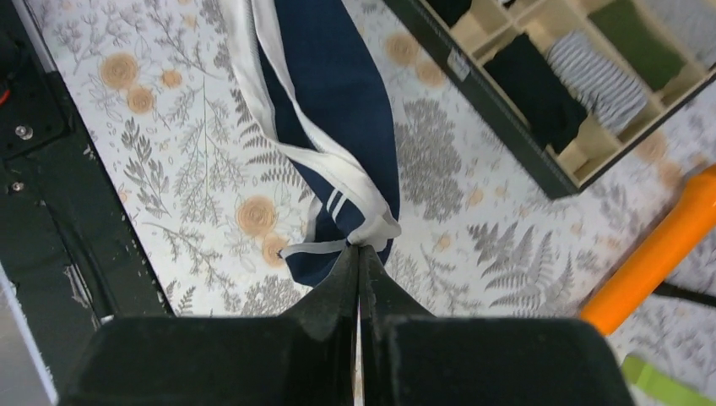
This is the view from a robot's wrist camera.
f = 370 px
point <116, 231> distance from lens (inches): 14.3
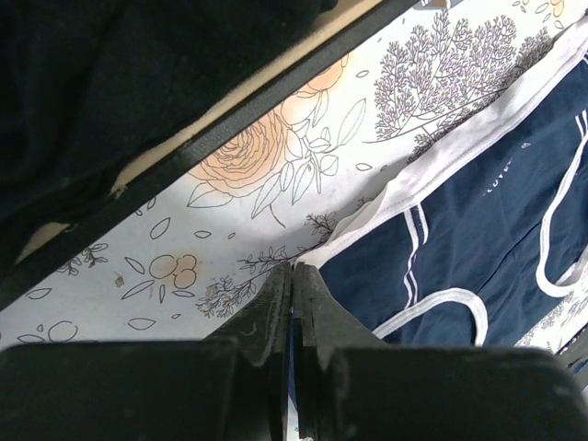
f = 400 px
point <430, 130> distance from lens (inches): 7.0
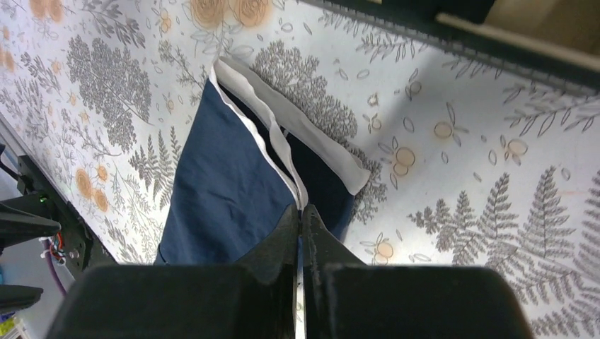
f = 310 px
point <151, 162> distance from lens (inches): 11.8
